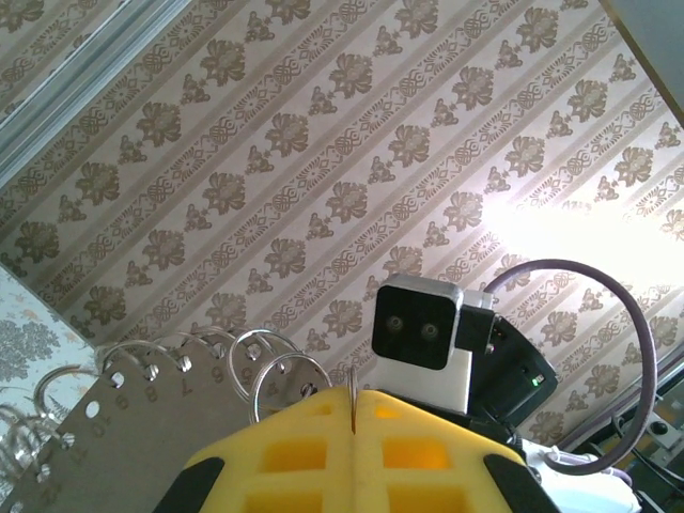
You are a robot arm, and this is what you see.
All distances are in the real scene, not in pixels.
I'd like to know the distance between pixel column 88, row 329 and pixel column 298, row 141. They're about 46.3 cm apart.
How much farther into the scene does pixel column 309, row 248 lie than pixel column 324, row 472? I'd say 62.4 cm.
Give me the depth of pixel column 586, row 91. About 67.4 cm.
